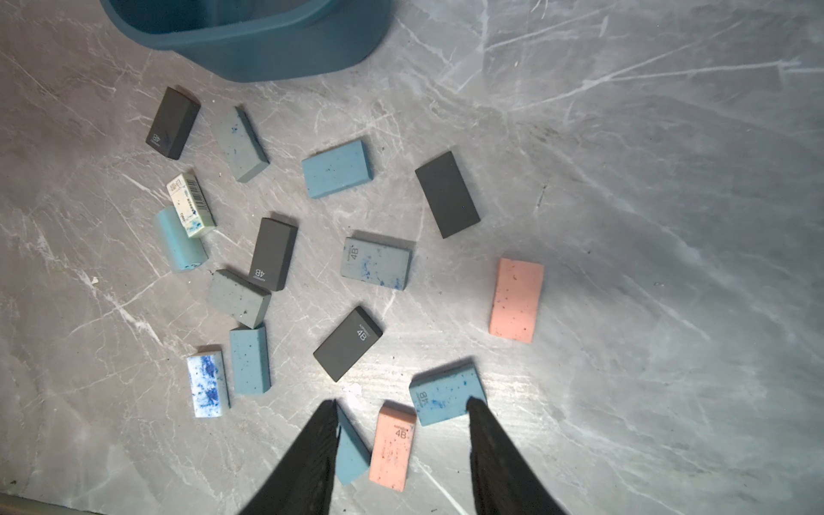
is the pink eraser at pixel <519, 276> on the gripper's right side
A. Yes B. No
=> A
With 5 inches more along my pointing direction, would I still be short of the pink eraser at pixel <519, 276>?
A. Yes B. No
=> B
How far is the fingertip position from the black eraser at pixel <178, 110>?
A. 31.3 inches B. 55.2 inches C. 17.8 inches D. 10.1 inches
=> D
At what distance from the camera does the light blue eraser at pixel <336, 170> appear?
A. 13.0 inches B. 7.5 inches
=> B
Estimate the vertical offset, in the gripper's frame, from the end-effector axis to the light blue eraser at pixel <336, 170>.
A. 1.9 inches up B. 1.9 inches down
=> A
how far sideways is the light blue eraser at pixel <336, 170> from the tool tip
A. 1.8 inches left B. 1.8 inches right
=> A
